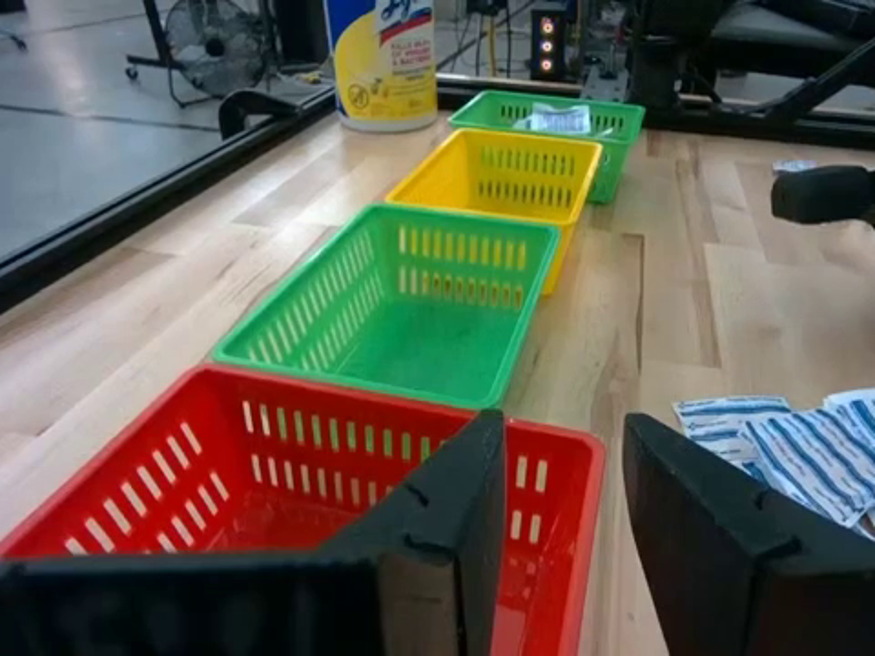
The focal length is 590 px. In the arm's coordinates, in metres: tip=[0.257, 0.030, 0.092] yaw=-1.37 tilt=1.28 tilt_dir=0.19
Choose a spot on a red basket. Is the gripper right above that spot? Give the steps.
Red basket: pixel (257, 456)
Spot straight below the gripper: (546, 630)
Offset right in the picture ≈ -0.116 m
Offset up in the picture ≈ 0.091 m
Picture right, in the arm's axes = (cos(yaw), sin(yaw)) = (cos(-1.37), sin(-1.37)) = (0.199, -0.980)
Picture up, in the arm's axes = (-sin(yaw), cos(yaw)) = (0.980, 0.199)
Move = offset right * picture right + offset up * picture up = -0.116 * (0.199, -0.980) + 0.091 * (0.980, 0.199) = (0.066, 0.132) m
New position = tip + move = (0.257, 0.030) + (0.066, 0.132) = (0.323, 0.162) m
Length of the move = sqrt(0.066^2 + 0.132^2) = 0.148 m
Lined up (within 0.02 m)? 0.148 >= 0.02, so no
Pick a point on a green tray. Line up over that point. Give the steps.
Green tray: pixel (398, 316)
Spot straight below the gripper: (546, 630)
Offset right in the picture ≈ -0.081 m
Offset up in the picture ≈ 0.227 m
Picture right, in the arm's axes = (cos(yaw), sin(yaw)) = (cos(-1.37), sin(-1.37)) = (0.199, -0.980)
Picture up, in the arm's axes = (-sin(yaw), cos(yaw)) = (0.980, 0.199)
Move = offset right * picture right + offset up * picture up = -0.081 * (0.199, -0.980) + 0.227 * (0.980, 0.199) = (0.206, 0.125) m
New position = tip + move = (0.257, 0.030) + (0.206, 0.125) = (0.463, 0.155) m
Length of the move = sqrt(0.206^2 + 0.125^2) = 0.241 m
Lined up before the move (within 0.02 m)? 0.241 >= 0.02, so no
